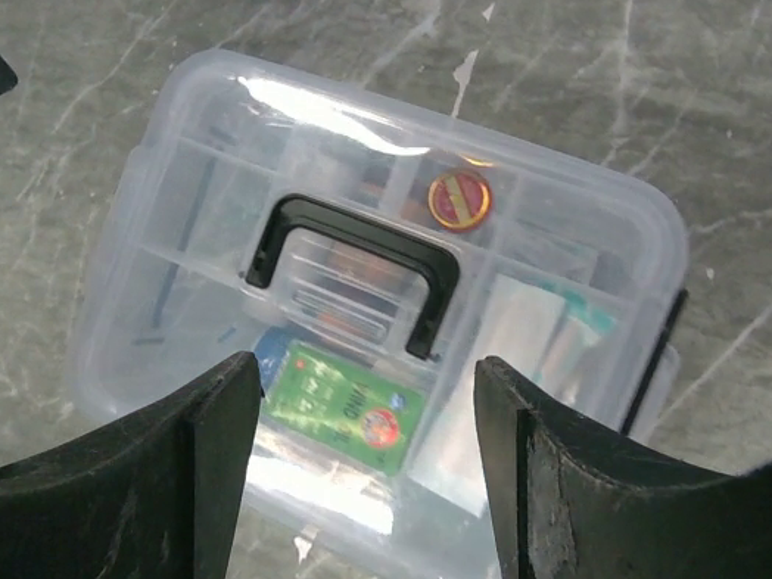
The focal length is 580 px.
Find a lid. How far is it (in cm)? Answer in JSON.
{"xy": [358, 237], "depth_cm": 21.5}
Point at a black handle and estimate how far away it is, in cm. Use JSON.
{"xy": [293, 212], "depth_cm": 22.3}
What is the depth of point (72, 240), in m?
0.408
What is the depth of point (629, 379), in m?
0.194
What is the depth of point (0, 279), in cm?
42.3
